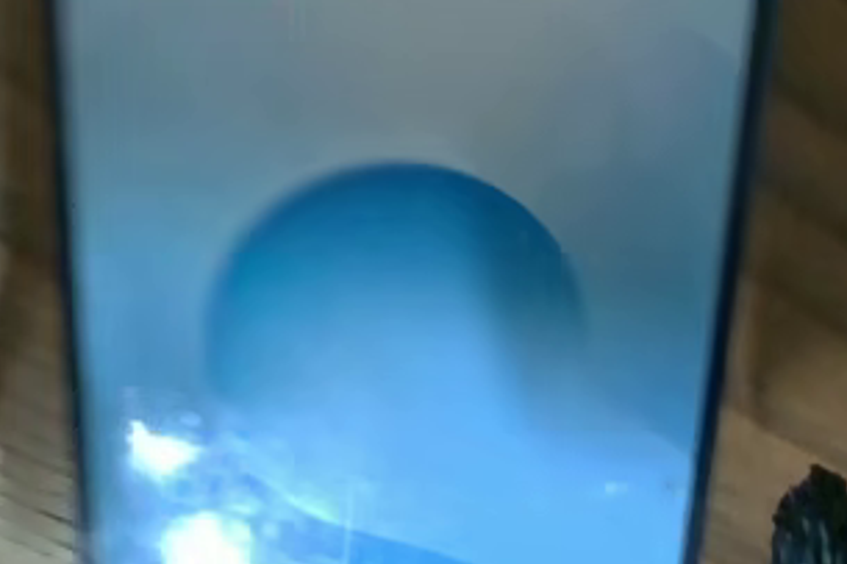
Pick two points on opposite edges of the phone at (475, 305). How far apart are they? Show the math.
Physical size ≈ 7.6 cm
Endpoints: (70, 305), (728, 305)
Size in the image = 728 - 70 = 658 px
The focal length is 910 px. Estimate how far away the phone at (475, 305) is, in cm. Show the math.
Depth = focal length × physical size / size in the image = 910 × 7.6 / 658 = 10.5 cm
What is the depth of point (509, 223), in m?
0.100
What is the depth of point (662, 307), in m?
0.103
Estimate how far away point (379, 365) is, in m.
0.104
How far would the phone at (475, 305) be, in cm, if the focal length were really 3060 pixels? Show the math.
Depth = focal length × physical size / size in the image = 3060 × 7.6 / 658 = 35.3 cm
